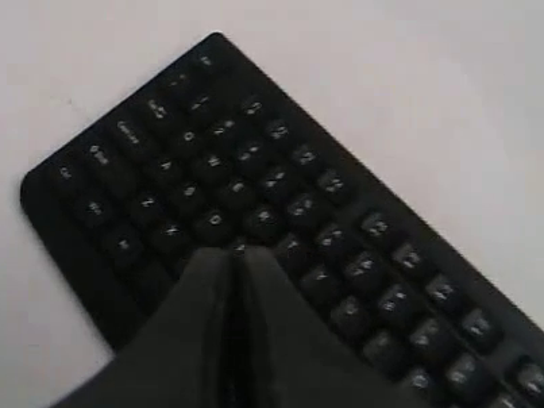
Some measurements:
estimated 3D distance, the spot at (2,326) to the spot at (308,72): 8 inches
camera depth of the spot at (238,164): 13 inches
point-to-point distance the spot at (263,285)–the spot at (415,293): 8 inches
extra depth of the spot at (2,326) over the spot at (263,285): 8 inches
